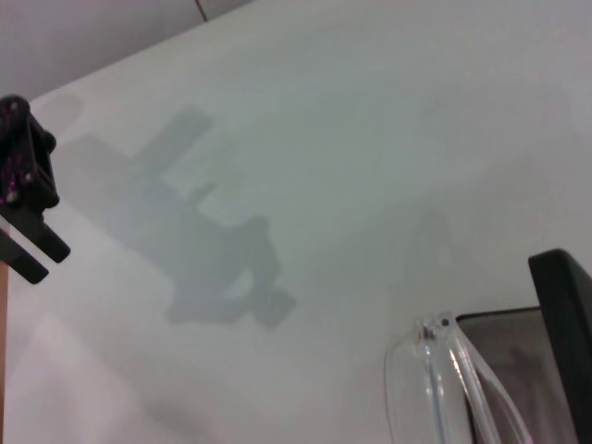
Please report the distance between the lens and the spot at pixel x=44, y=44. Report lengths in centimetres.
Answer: 58.1 centimetres
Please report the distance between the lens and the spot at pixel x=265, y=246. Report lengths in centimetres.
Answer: 39.1 centimetres
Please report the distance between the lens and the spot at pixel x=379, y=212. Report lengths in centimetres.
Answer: 38.0 centimetres
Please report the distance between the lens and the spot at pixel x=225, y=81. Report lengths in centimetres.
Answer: 52.8 centimetres
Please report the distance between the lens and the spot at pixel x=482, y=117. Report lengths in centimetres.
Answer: 40.8 centimetres
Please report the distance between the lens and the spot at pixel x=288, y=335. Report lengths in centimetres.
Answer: 34.4 centimetres
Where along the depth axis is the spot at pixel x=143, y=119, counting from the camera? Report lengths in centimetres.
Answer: 52.8 centimetres
